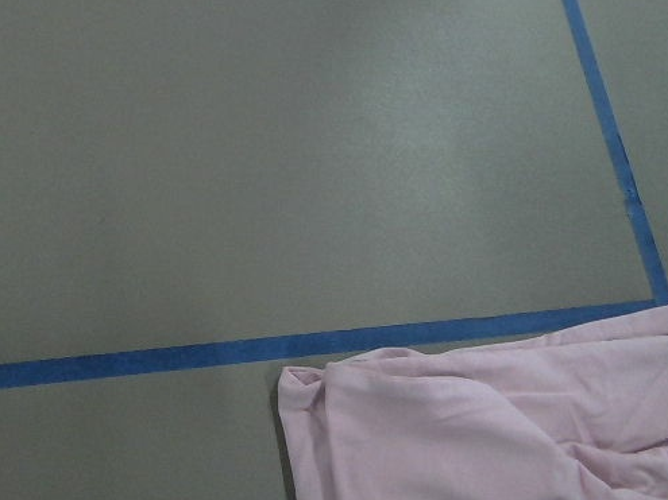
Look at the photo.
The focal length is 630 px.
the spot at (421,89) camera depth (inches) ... 13.0
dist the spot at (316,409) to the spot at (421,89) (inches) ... 6.8
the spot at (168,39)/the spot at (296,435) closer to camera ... spot at (296,435)
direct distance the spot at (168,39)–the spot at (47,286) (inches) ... 5.4
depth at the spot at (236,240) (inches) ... 11.4
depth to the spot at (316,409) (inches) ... 10.6
